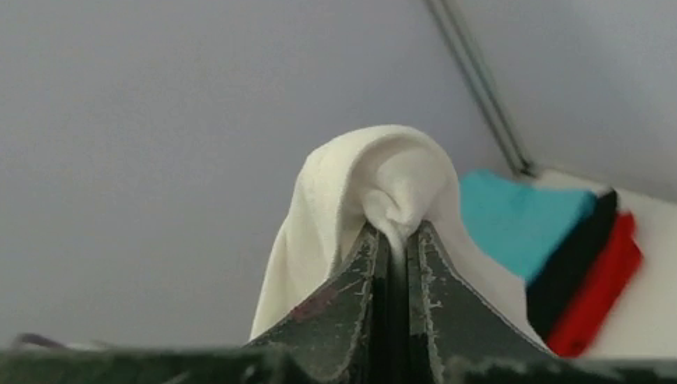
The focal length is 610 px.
Along the camera's viewing axis, pixel (x=331, y=126) is 856 millimeters out.
Pixel (x=147, y=20) is at a depth of 724 millimeters.
Looking through the camera, pixel (x=605, y=104) is about 726 millimeters away.
A string stretched from pixel (x=147, y=20) to pixel (x=605, y=104) would measure 567 millimeters.
